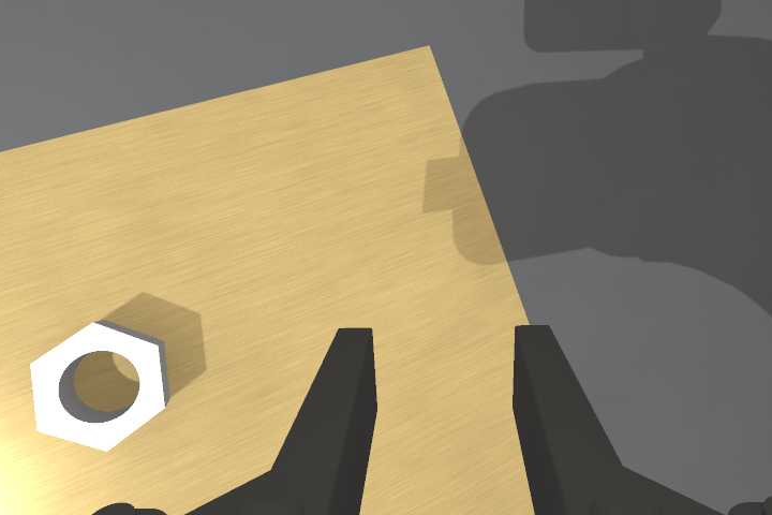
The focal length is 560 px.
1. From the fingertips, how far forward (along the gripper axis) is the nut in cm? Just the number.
4.7
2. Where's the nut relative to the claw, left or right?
left
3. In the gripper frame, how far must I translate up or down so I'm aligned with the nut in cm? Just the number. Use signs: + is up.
-4.4
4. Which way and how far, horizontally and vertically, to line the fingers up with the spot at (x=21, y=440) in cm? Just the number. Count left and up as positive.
[12.5, -5.5]
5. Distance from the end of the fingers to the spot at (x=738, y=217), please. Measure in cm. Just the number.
22.7
